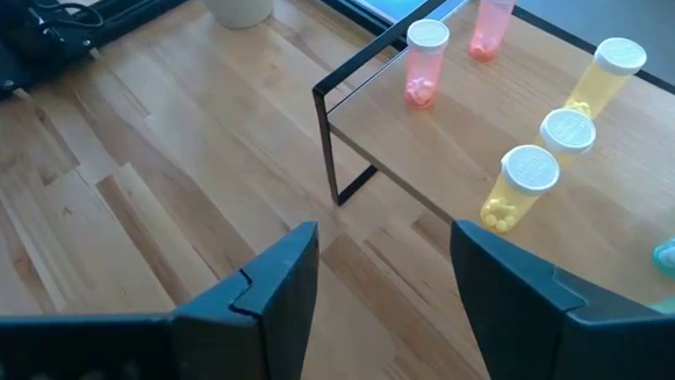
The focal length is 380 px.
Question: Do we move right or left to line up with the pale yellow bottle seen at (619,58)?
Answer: Right.

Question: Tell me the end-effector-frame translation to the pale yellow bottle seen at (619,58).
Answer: 14.9 cm to the right, 4.0 cm up, 13.9 cm forward.

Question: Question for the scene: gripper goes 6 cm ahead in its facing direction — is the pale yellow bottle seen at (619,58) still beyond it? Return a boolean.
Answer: true

